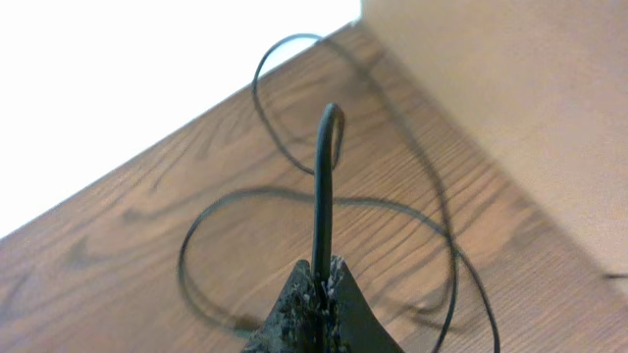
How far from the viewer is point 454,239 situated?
337mm

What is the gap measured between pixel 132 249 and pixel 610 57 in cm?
46.3

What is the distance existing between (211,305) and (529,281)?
0.33 meters

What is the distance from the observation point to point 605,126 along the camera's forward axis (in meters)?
0.22

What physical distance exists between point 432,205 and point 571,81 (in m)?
0.17

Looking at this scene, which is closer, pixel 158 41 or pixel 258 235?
pixel 158 41

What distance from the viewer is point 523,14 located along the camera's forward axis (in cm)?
22.9

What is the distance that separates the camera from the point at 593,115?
22.7 cm

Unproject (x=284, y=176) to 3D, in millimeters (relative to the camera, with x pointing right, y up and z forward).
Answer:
(-32, -1, 383)

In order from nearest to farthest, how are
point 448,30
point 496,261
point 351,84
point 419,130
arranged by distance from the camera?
1. point 448,30
2. point 496,261
3. point 419,130
4. point 351,84

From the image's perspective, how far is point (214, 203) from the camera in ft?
1.25

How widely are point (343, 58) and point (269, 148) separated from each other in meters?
0.16

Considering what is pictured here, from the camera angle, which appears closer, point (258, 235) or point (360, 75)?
point (258, 235)

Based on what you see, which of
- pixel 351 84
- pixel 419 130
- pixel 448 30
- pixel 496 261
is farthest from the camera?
pixel 351 84

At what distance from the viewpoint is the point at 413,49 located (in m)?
0.37

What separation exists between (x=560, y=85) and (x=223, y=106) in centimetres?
35.9

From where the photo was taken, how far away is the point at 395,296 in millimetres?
325

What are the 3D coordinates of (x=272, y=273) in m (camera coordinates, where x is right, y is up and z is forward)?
(-0.042, -0.107, 0.347)

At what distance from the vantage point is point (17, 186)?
0.35m

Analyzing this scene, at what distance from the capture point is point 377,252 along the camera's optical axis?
0.34 m

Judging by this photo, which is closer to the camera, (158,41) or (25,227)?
(158,41)

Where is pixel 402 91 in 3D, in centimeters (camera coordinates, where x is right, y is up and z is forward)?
(11.6, 10.6, 40.3)

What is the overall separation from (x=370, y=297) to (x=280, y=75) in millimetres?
300
